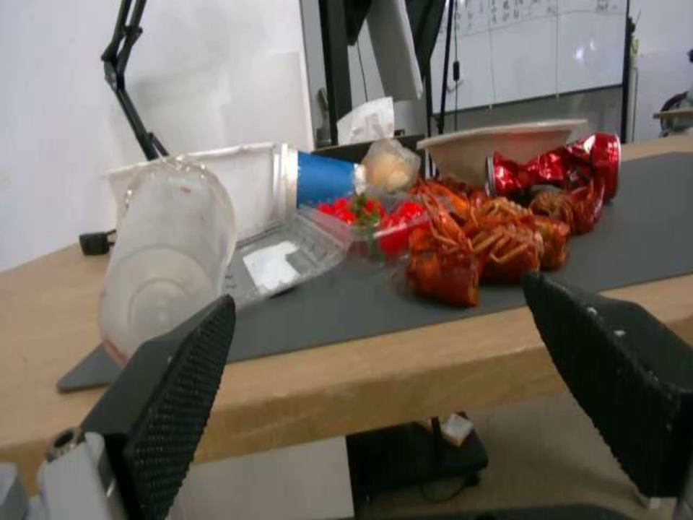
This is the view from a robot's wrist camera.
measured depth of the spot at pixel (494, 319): 19.9 cm
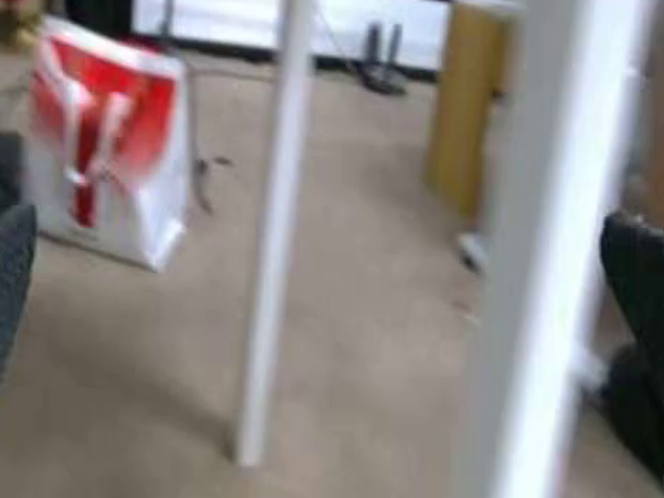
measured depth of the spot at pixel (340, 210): 178.5 cm
